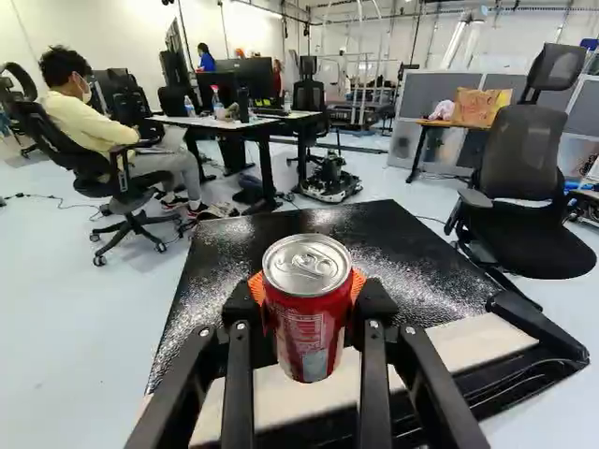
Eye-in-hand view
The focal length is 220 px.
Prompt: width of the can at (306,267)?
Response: about 4.9 centimeters

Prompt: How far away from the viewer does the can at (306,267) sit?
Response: about 13.3 centimeters

